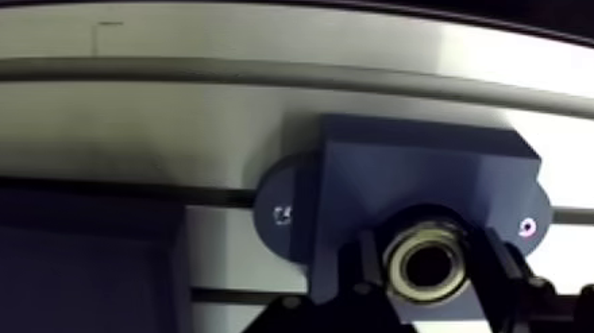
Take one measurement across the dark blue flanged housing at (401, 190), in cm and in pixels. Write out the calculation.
True size: about 10.3 cm
Endpoints: (257, 224), (538, 158)
Apparent size = sqrt((538 - 257)^2 + (224 - 158)^2) = 289 px
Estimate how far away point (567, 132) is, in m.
0.190
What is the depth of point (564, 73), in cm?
17.7
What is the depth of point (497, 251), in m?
0.155
